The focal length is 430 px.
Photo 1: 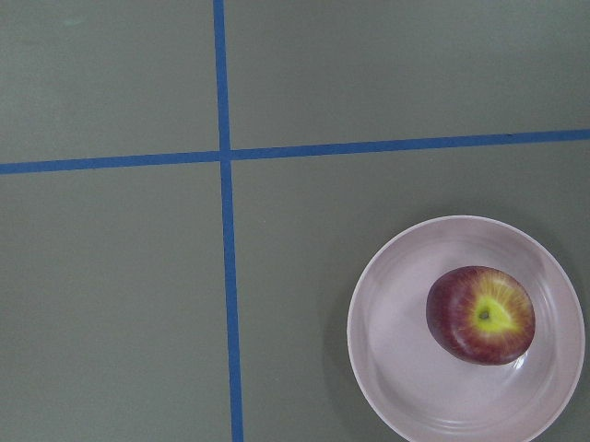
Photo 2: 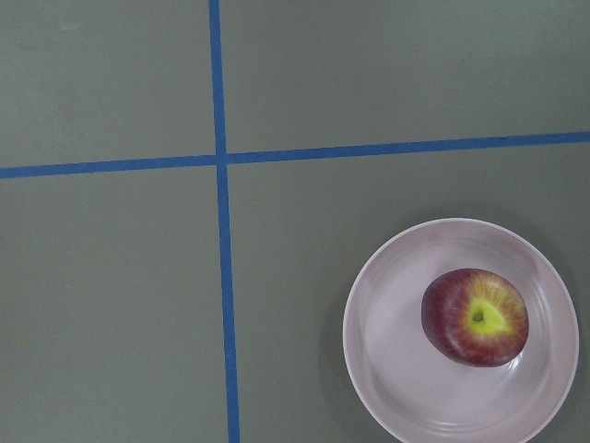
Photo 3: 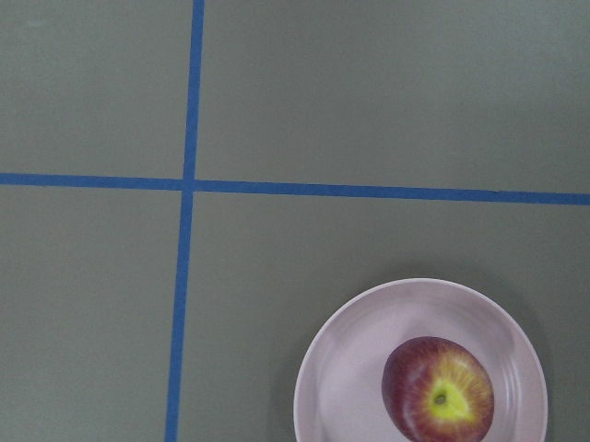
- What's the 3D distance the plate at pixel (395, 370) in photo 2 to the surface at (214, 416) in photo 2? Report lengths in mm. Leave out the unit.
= 167
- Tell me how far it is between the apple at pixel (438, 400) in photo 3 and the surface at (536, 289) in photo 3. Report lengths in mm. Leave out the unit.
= 151
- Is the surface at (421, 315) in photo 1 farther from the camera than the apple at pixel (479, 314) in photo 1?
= yes
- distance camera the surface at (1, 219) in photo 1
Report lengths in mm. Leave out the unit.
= 400
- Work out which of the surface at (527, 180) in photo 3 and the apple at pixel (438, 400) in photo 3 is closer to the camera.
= apple at pixel (438, 400) in photo 3
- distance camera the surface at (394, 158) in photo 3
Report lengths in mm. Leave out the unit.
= 378
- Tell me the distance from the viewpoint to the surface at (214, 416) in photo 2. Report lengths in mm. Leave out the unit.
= 383
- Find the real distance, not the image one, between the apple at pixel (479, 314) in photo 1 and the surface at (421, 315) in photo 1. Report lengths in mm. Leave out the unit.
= 73
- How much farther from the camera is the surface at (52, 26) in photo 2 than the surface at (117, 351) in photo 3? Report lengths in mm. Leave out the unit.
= 62
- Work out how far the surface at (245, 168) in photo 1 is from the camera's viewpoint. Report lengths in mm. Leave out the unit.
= 404
